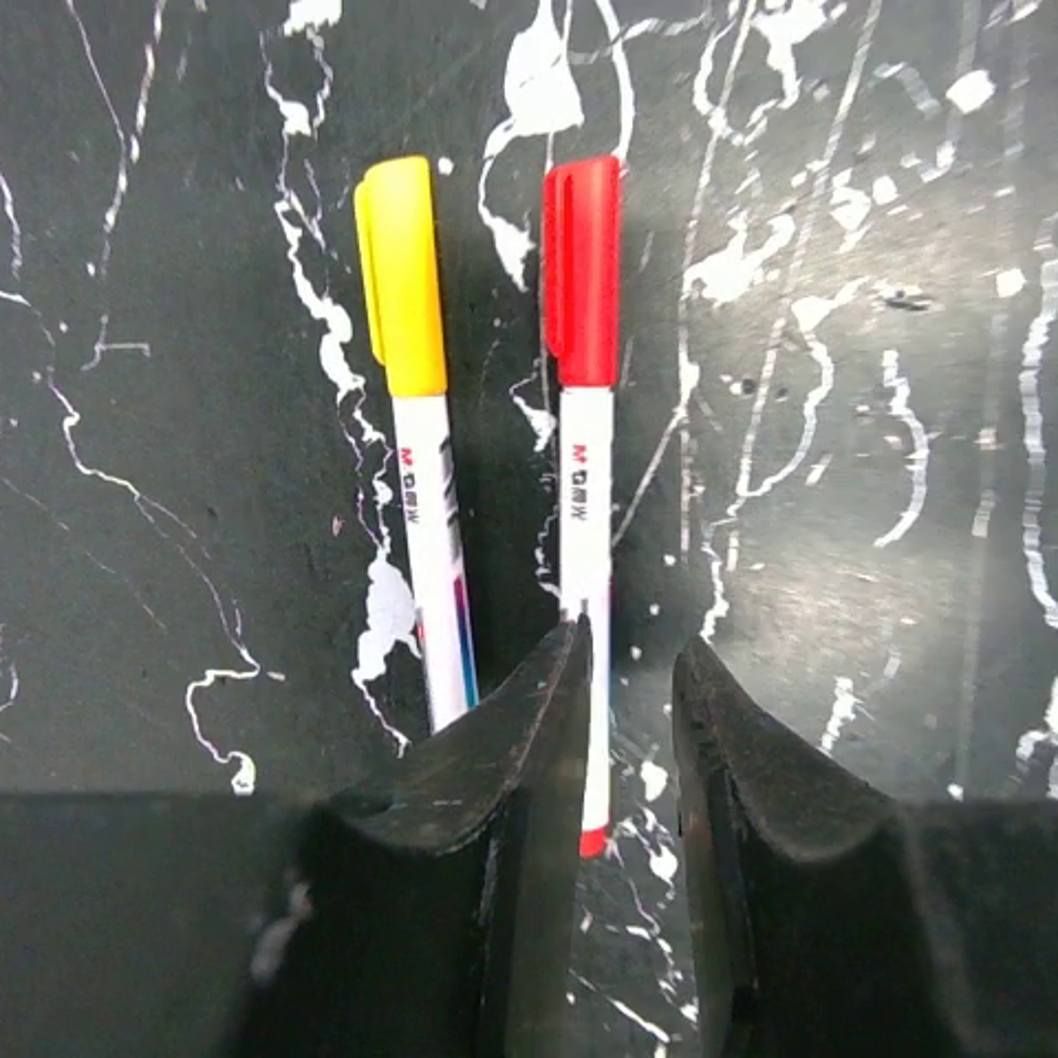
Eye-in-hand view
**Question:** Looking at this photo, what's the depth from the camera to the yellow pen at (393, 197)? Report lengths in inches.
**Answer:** About 6.0 in

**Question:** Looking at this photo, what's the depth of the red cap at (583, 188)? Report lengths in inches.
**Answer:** About 5.7 in

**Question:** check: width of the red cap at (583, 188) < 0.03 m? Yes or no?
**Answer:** Yes

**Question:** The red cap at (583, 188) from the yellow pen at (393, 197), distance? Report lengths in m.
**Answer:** About 0.035 m

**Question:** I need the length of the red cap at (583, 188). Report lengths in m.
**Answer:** About 0.037 m

